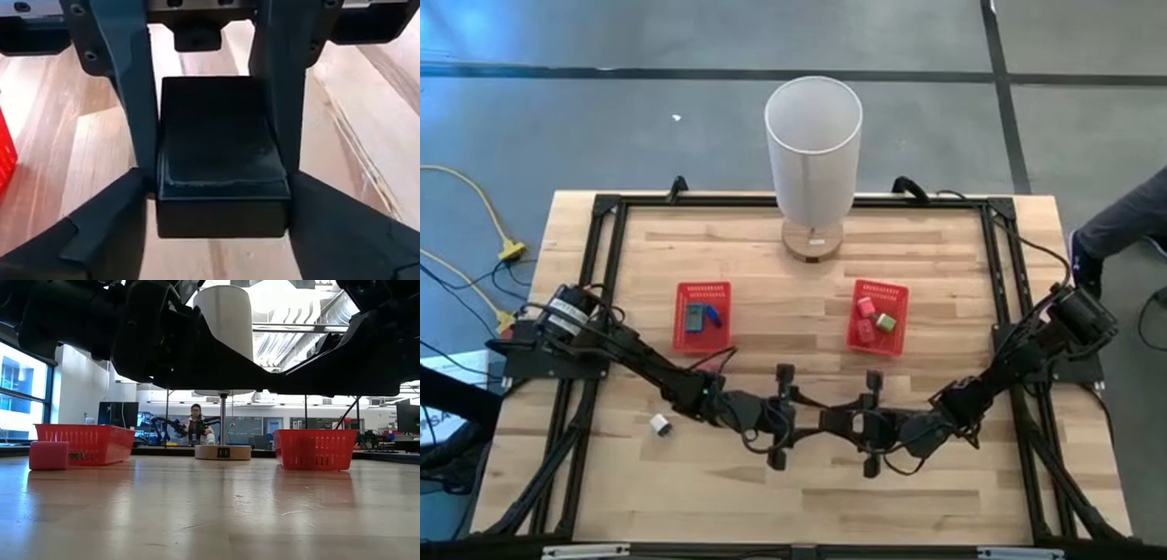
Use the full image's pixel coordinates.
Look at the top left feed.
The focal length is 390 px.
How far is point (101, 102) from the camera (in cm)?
32.2
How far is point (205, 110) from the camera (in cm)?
12.4
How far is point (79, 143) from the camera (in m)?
0.287
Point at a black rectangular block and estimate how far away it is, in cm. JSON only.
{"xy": [221, 158], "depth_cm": 10.7}
